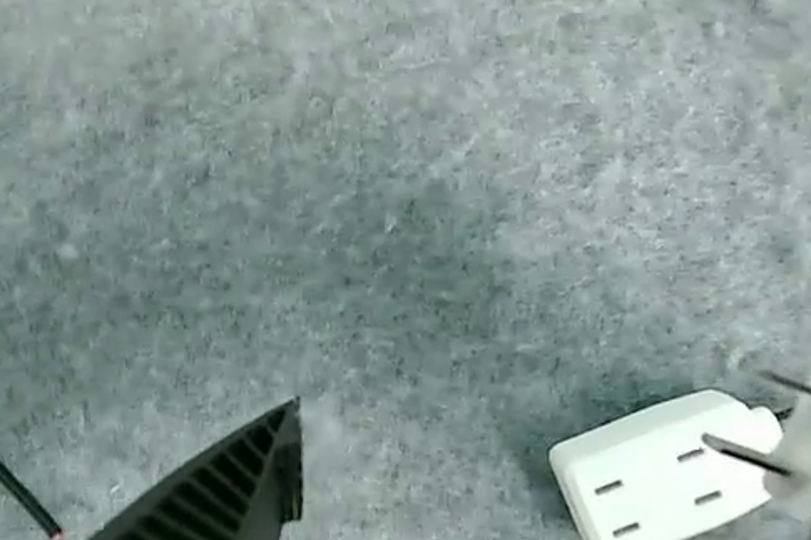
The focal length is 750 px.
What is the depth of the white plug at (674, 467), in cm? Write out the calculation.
Physical span ≈ 3.3 cm
Opposite edges: (651, 406), (700, 534)
Span in pixels = sqrt((700 - 651)^2 + (534 - 406)^2) = 137 px
Distance = focal length * physical span / span in pixels = 750 * 3.3 / 137 = 18.1 cm
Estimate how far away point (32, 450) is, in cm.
23.0
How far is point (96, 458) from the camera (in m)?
0.227
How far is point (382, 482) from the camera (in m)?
0.216
